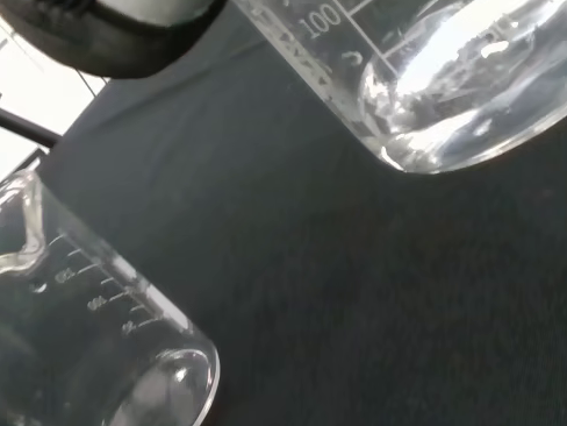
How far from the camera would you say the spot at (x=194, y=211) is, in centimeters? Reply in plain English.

The distance between the lens and the spot at (x=194, y=211) is 38.5cm.

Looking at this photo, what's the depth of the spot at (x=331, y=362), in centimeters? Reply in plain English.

The camera sees the spot at (x=331, y=362) at a depth of 23.3cm.

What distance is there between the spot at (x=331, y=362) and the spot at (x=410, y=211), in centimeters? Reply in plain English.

Measured in 3D, the distance from the spot at (x=331, y=362) to the spot at (x=410, y=211) is 6.7cm.

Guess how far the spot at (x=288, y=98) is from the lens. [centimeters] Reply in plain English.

The spot at (x=288, y=98) appears at a camera distance of 42.0cm.

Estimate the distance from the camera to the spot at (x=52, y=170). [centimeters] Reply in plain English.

The spot at (x=52, y=170) has a depth from the camera of 63.5cm.

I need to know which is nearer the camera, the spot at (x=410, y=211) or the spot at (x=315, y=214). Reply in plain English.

Of the spot at (x=410, y=211) and the spot at (x=315, y=214), the camera is closer to the spot at (x=410, y=211).

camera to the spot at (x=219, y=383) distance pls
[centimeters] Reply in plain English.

Seen from the camera, the spot at (x=219, y=383) lies at a depth of 26.2cm.

